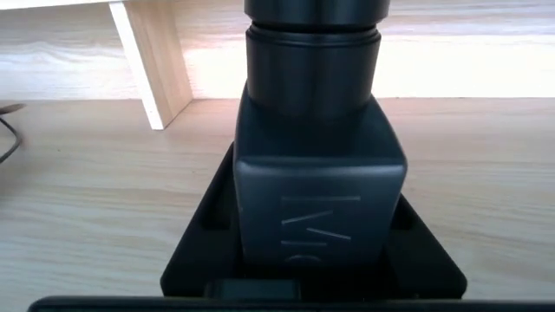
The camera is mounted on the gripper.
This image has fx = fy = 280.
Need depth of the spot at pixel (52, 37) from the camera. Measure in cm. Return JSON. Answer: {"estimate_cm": 46.1}
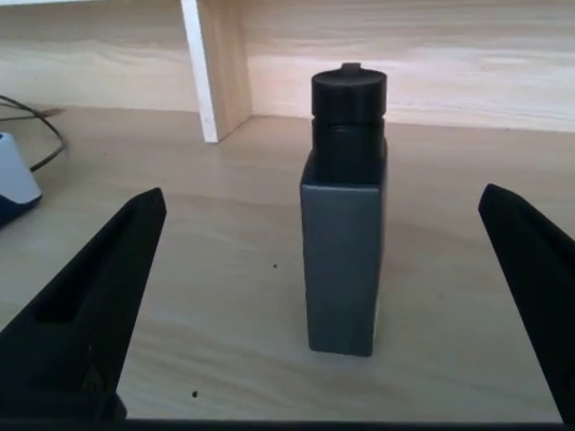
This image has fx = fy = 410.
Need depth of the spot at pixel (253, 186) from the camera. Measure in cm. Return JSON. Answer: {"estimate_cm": 40.2}
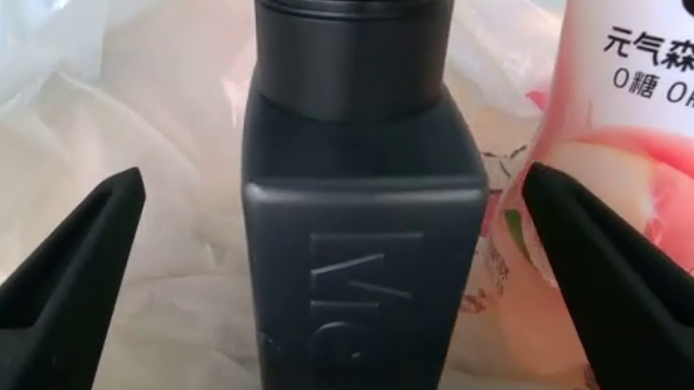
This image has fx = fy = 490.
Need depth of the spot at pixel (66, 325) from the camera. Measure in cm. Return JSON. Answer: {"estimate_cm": 7.5}
